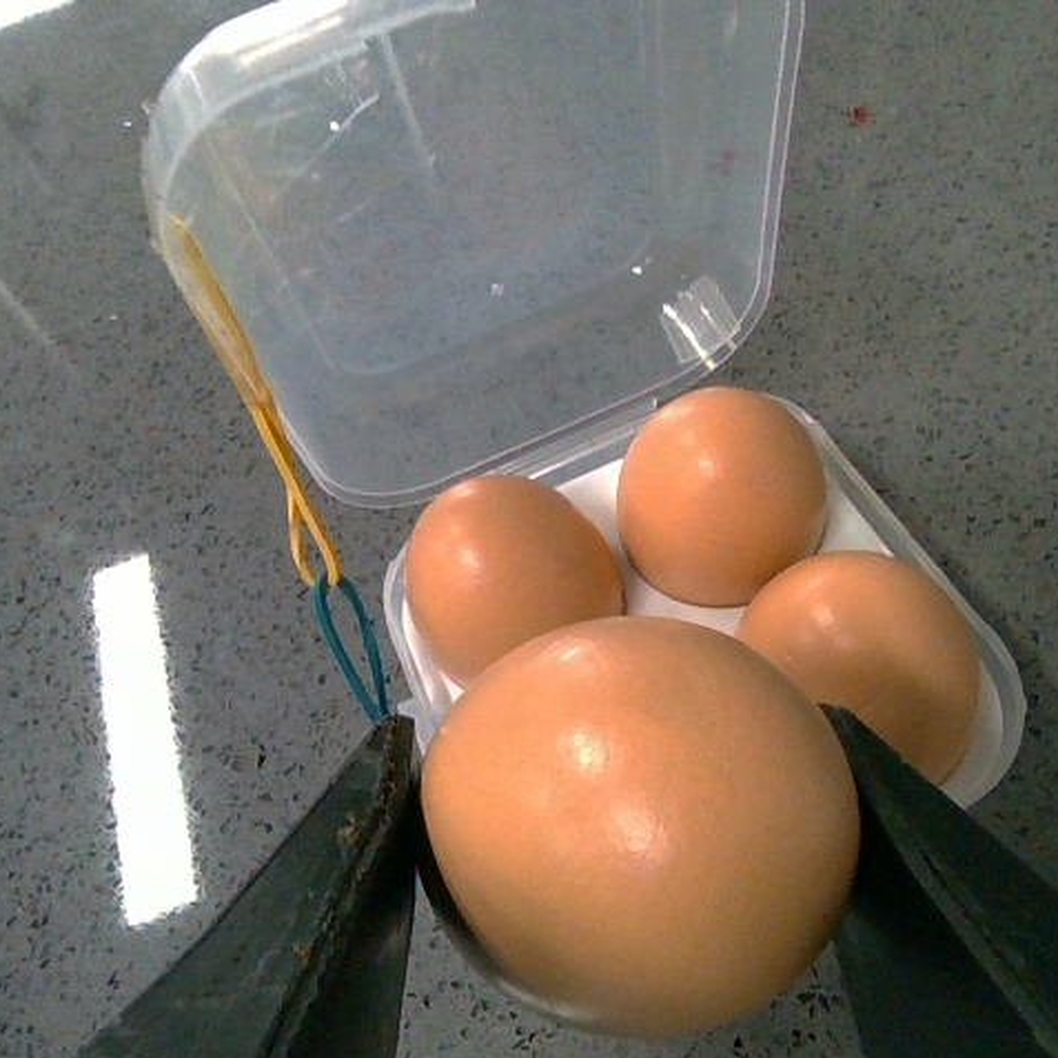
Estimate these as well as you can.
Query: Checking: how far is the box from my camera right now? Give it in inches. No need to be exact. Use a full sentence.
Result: The depth at the box is 6 in.
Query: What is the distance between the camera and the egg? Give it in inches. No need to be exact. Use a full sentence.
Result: The camera sees the egg at a depth of 3 in.
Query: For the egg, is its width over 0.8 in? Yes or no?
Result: Yes
